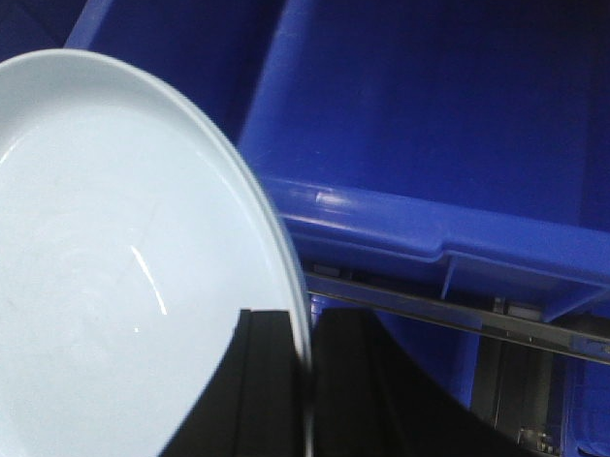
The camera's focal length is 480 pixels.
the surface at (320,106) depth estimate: 17.6 inches
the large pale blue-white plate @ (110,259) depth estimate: 5.9 inches
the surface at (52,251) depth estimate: 6.3 inches
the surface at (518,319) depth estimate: 12.9 inches
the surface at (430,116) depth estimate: 16.7 inches
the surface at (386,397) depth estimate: 3.2 inches
